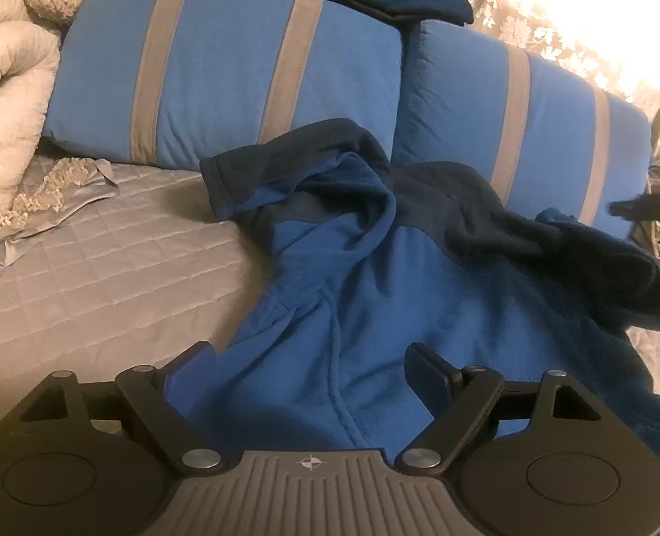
(1) What's the depth to the blue hoodie at (389,290)?
Solution: approx. 34.5 cm
(2) What's the depth to the striped cushions at (224,65)?
Solution: approx. 45.9 cm
(3) What's the depth to the surface at (332,62)?
Solution: approx. 49.2 cm
(4) What's the depth to the surface at (48,120)?
Solution: approx. 41.4 cm
(5) What's the depth to the surface at (535,421)?
Solution: approx. 6.8 cm
